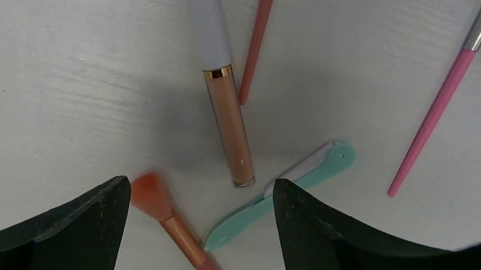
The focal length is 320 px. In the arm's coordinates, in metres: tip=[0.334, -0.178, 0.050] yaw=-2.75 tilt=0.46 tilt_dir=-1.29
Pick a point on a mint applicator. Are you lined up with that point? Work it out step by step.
Mint applicator: at (239, 222)
Where the gripper would land: (200, 157)
Offset right in the image ~ 0.022 m
Offset up in the image ~ -0.043 m
Image right, in the arm's axes = (cos(yaw), sin(yaw)) = (cos(-2.75), sin(-2.75)) = (-0.924, -0.382)
Image up, in the arm's axes = (-sin(yaw), cos(yaw)) = (0.382, -0.924)
Move = offset right * image right + offset up * image up = 0.022 * (-0.924, -0.382) + (-0.043) * (0.382, -0.924) = (-0.037, 0.031) m
Goal = tip + move = (0.334, -0.178) + (-0.037, 0.031) = (0.297, -0.147) m
Length of the move = sqrt((-0.037)**2 + 0.031**2) = 0.048 m
Lined up (within 0.02 m)? 0.048 >= 0.02, so no
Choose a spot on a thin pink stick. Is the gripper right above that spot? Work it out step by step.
Thin pink stick: at (262, 22)
Where the gripper would land: (200, 157)
Offset right in the image ~ 0.028 m
Offset up in the image ~ 0.068 m
Image right, in the arm's axes = (cos(yaw), sin(yaw)) = (cos(-2.75), sin(-2.75)) = (-0.924, -0.382)
Image up, in the arm's axes = (-sin(yaw), cos(yaw)) = (0.382, -0.924)
Move = offset right * image right + offset up * image up = 0.028 * (-0.924, -0.382) + 0.068 * (0.382, -0.924) = (0.000, -0.074) m
Goal = tip + move = (0.334, -0.178) + (0.000, -0.074) = (0.334, -0.252) m
Length of the move = sqrt(0.000**2 + (-0.074)**2) = 0.074 m
Lined up (within 0.02 m)? 0.074 >= 0.02, so no
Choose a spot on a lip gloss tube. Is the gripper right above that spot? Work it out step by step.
Lip gloss tube: at (223, 84)
Where the gripper would land: (200, 157)
Offset right in the image ~ 0.011 m
Offset up in the image ~ 0.042 m
Image right, in the arm's axes = (cos(yaw), sin(yaw)) = (cos(-2.75), sin(-2.75)) = (-0.924, -0.382)
Image up, in the arm's axes = (-sin(yaw), cos(yaw)) = (0.382, -0.924)
Move = offset right * image right + offset up * image up = 0.011 * (-0.924, -0.382) + 0.042 * (0.382, -0.924) = (0.006, -0.043) m
Goal = tip + move = (0.334, -0.178) + (0.006, -0.043) = (0.340, -0.221) m
Length of the move = sqrt(0.006**2 + (-0.043)**2) = 0.043 m
Lined up (within 0.02 m)? 0.043 >= 0.02, so no
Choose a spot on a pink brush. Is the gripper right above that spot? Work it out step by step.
Pink brush: at (438, 113)
Where the gripper would land: (200, 157)
Offset right in the image ~ 0.122 m
Offset up in the image ~ 0.025 m
Image right, in the arm's axes = (cos(yaw), sin(yaw)) = (cos(-2.75), sin(-2.75)) = (-0.924, -0.382)
Image up, in the arm's axes = (-sin(yaw), cos(yaw)) = (0.382, -0.924)
Move = offset right * image right + offset up * image up = 0.122 * (-0.924, -0.382) + 0.025 * (0.382, -0.924) = (-0.103, -0.070) m
Goal = tip + move = (0.334, -0.178) + (-0.103, -0.070) = (0.231, -0.248) m
Length of the move = sqrt((-0.103)**2 + (-0.070)**2) = 0.125 m
Lined up (within 0.02 m)? 0.125 >= 0.02, so no
